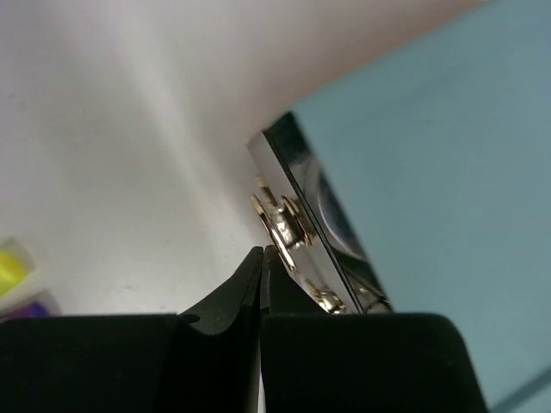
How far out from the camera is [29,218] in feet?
0.757

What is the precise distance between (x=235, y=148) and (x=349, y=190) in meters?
0.151

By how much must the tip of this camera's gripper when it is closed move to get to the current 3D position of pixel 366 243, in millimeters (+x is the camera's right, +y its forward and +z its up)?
(36, -30, 7)

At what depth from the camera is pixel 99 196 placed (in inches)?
9.34

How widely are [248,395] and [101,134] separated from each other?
22.1 cm

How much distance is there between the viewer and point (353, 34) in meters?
0.257

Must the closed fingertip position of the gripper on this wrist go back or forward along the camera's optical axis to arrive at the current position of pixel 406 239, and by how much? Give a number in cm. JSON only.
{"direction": "back", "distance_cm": 2.6}

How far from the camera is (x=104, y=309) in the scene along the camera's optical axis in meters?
0.247

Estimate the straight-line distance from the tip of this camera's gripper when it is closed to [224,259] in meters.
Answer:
0.117

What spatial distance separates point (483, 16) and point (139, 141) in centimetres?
20.8

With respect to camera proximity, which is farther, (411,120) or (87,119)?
(87,119)

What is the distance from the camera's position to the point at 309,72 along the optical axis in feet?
0.833

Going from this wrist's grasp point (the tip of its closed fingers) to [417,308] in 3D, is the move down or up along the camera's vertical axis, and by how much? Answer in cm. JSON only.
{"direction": "down", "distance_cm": 1.8}

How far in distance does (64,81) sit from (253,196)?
5.83 inches

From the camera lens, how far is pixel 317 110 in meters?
0.110

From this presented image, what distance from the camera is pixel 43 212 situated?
0.232 meters

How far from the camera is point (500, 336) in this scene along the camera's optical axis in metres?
0.136

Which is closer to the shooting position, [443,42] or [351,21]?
[443,42]

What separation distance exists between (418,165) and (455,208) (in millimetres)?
22

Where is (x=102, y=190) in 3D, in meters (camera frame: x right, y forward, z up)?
(-0.123, 0.237, 0.013)

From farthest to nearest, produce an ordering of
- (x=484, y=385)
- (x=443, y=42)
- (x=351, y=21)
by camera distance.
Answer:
(x=351, y=21) → (x=484, y=385) → (x=443, y=42)

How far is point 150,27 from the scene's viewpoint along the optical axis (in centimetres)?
23.1

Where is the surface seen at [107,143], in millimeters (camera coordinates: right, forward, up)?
(-118, 234, 45)

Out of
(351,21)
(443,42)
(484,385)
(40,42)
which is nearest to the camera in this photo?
(443,42)

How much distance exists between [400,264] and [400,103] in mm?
57

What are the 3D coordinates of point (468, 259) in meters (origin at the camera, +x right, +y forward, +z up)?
(0.073, 0.129, -0.019)

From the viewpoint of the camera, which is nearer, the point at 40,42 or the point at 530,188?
the point at 530,188
